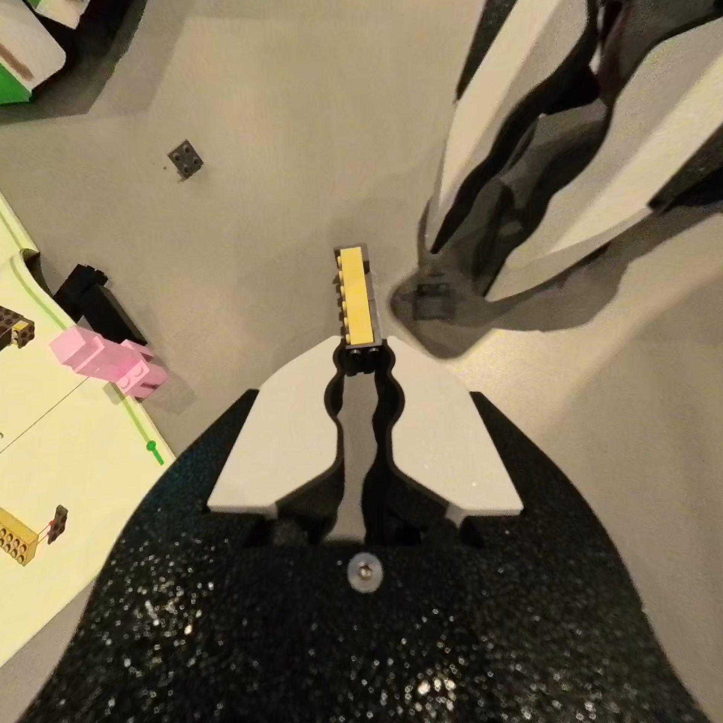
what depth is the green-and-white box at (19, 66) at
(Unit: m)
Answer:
0.225
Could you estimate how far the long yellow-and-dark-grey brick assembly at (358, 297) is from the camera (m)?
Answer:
0.134
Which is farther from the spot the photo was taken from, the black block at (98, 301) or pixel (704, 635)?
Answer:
black block at (98, 301)
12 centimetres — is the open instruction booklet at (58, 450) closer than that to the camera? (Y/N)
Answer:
N
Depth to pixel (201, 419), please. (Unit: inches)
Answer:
5.9
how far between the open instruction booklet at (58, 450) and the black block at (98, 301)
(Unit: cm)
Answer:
8.0
